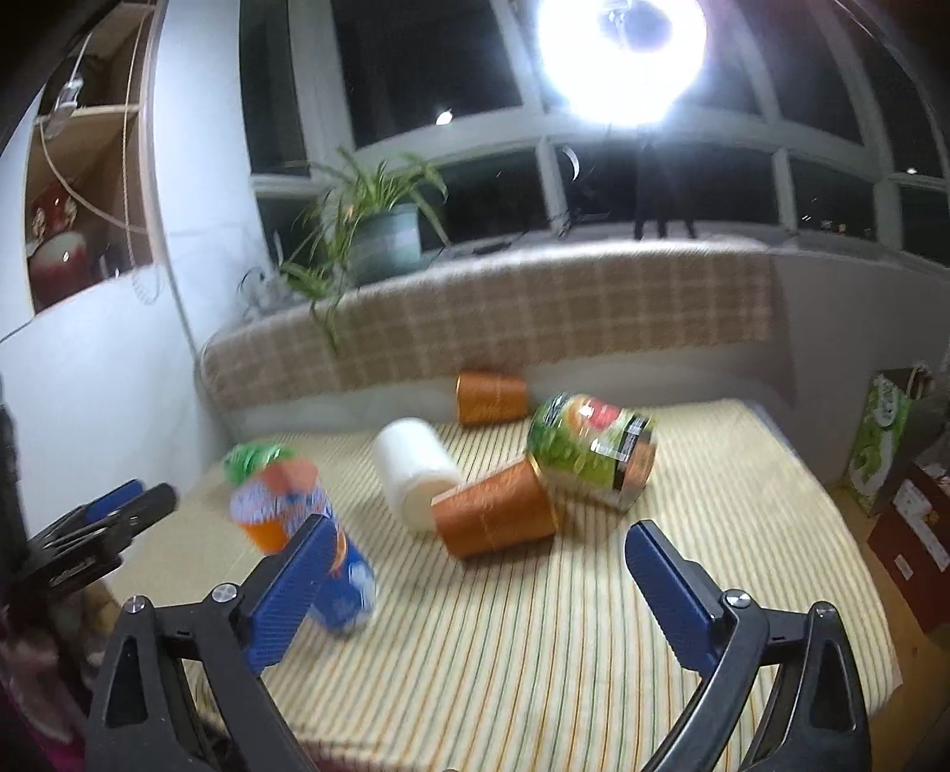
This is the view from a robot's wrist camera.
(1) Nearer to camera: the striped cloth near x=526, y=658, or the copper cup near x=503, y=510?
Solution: The striped cloth
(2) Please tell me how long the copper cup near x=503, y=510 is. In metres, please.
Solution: 0.084 metres
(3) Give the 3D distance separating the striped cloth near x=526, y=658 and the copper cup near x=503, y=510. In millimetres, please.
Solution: 107 millimetres
